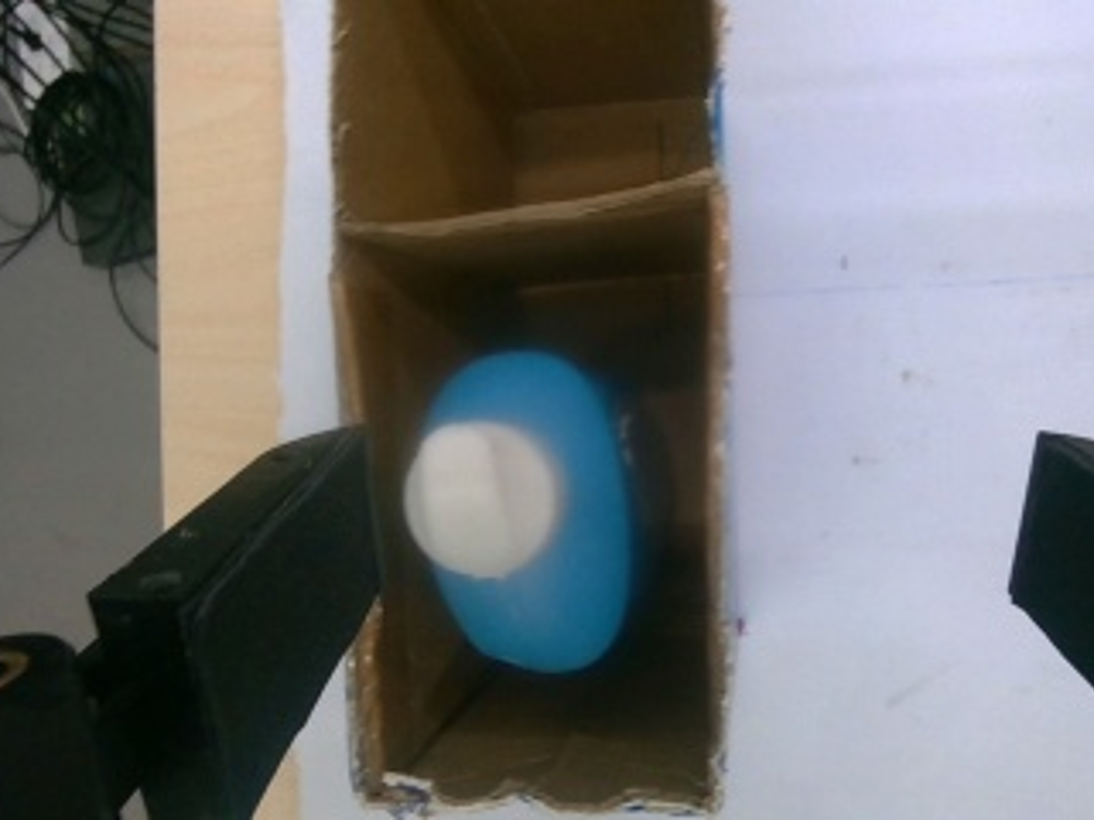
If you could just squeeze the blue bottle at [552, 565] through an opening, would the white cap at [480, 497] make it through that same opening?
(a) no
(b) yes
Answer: (b) yes
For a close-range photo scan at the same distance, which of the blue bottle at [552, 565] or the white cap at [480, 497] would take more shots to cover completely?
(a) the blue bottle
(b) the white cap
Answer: (a) the blue bottle
